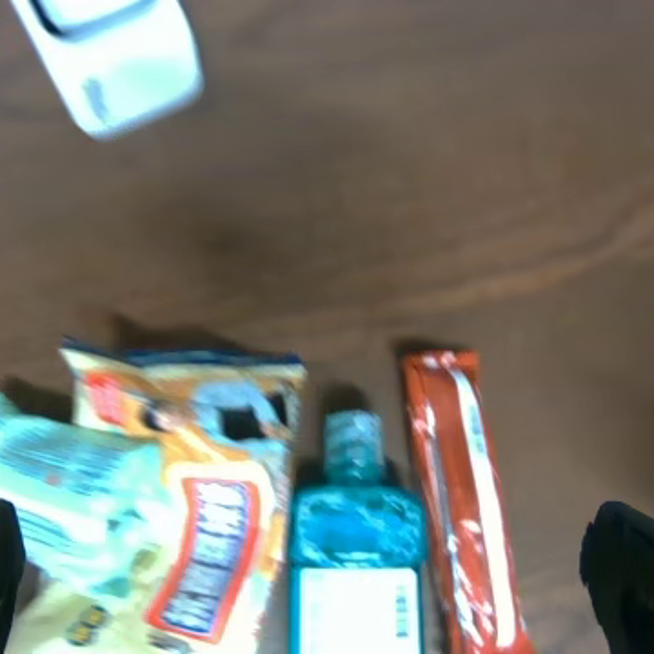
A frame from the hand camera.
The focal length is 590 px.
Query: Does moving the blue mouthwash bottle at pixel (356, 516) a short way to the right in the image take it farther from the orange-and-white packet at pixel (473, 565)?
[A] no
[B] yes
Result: [A]
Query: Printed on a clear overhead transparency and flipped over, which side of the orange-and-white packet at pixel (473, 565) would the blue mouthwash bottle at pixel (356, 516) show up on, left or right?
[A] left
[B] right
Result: [B]
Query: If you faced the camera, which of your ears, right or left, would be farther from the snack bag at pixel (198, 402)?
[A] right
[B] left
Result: [B]
